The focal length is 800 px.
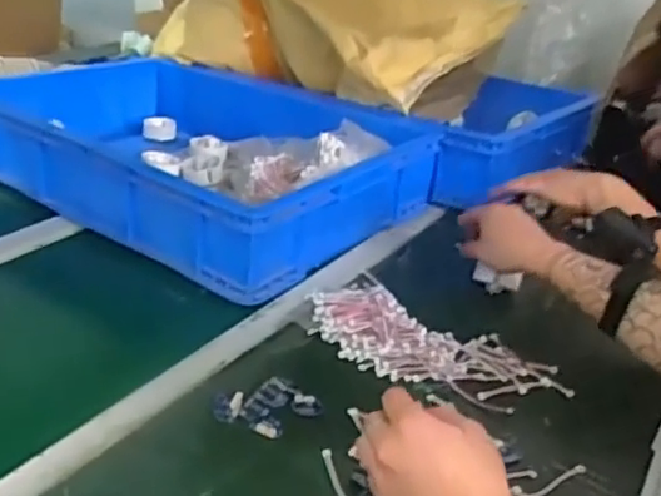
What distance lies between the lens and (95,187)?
0.974 m

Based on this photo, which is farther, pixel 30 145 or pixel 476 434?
pixel 30 145

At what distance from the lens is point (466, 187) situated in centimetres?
114.2

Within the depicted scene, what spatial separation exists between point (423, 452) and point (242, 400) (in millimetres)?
225

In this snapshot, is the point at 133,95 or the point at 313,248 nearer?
the point at 313,248

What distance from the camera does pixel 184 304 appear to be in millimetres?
1147

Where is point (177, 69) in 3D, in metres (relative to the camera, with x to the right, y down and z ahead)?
(-0.267, -0.311, 1.368)

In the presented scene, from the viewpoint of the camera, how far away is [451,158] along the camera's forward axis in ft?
3.729

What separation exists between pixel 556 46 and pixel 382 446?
1.271 m

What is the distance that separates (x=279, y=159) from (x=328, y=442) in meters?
0.419

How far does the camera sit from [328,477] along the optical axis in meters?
0.647

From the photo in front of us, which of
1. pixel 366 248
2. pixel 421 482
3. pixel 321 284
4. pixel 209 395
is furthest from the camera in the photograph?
pixel 366 248

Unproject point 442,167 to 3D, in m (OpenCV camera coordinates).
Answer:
(0.159, -0.115, 1.145)

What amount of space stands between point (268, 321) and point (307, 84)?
57.9 centimetres

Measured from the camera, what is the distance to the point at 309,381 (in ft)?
2.482

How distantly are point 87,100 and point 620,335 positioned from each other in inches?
34.32

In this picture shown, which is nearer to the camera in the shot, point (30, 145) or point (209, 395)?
point (209, 395)

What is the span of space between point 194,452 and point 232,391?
74 millimetres

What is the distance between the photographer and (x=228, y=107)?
1373 mm

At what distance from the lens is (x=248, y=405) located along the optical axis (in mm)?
705

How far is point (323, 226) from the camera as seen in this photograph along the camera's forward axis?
3.119 ft

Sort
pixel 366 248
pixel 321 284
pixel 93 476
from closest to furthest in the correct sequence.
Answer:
1. pixel 93 476
2. pixel 321 284
3. pixel 366 248

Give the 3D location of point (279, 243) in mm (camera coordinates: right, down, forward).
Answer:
(-57, -5, 884)
